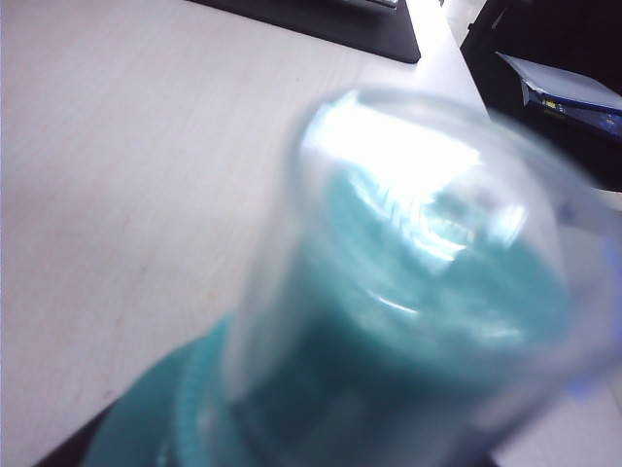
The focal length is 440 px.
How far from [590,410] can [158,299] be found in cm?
15.7

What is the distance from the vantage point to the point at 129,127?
196 millimetres

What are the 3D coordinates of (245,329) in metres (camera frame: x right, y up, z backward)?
(-0.024, -0.031, -0.146)

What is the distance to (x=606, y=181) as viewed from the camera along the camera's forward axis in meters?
1.040

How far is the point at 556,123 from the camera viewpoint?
991 millimetres

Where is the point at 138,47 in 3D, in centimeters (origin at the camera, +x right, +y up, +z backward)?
(-10.0, 10.3, -24.4)

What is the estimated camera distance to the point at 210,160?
196mm

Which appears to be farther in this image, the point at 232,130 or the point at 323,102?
the point at 323,102

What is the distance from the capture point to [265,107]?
237 mm

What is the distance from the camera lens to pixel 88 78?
0.698ft

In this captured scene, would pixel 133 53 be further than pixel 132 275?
Yes

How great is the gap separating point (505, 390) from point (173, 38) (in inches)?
9.88

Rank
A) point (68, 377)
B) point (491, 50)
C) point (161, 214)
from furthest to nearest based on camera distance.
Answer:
point (491, 50) → point (161, 214) → point (68, 377)

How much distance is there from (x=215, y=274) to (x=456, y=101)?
227 mm

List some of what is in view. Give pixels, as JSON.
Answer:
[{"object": "lid", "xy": [419, 243]}]

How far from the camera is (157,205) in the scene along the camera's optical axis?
0.170m

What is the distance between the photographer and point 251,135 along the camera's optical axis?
21.7 cm

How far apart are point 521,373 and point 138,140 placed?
0.597ft
